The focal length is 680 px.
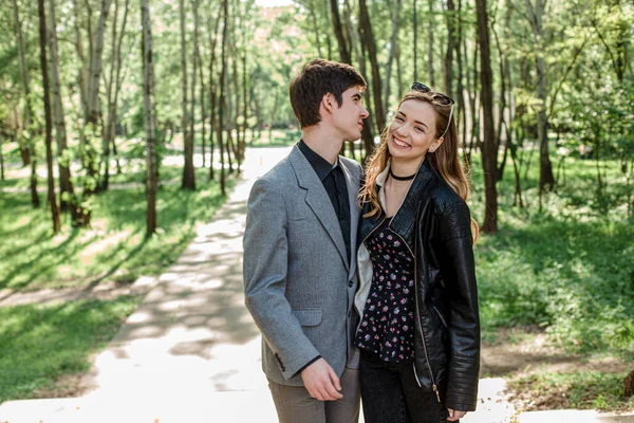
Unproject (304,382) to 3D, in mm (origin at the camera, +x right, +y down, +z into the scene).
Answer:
(-42, 592, 2359)

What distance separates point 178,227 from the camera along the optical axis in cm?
1497

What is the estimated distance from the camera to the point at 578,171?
877 inches

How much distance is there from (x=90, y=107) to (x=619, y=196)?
11.5 metres

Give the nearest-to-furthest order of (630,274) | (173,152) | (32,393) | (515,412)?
(515,412)
(32,393)
(630,274)
(173,152)

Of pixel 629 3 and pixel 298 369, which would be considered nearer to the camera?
pixel 298 369

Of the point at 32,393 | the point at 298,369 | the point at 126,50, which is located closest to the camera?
the point at 298,369

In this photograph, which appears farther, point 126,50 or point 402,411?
point 126,50

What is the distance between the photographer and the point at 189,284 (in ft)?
32.5

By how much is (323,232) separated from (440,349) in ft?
1.94

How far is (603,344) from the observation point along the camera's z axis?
596 cm

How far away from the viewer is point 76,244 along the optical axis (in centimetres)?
1322

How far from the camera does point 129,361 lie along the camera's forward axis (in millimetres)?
6680

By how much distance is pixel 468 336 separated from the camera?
2.40 metres

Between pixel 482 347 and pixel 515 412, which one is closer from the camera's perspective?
pixel 515 412

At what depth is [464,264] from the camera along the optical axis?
7.87 feet

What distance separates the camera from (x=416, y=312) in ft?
7.93

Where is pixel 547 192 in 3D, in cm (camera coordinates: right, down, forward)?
(578, -46, 1703)

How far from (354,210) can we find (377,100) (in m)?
8.89

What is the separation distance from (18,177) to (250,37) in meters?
12.1

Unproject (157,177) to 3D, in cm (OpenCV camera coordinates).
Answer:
(-550, -119, 2353)

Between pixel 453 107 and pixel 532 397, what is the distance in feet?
9.36

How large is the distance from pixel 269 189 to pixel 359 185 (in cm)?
49
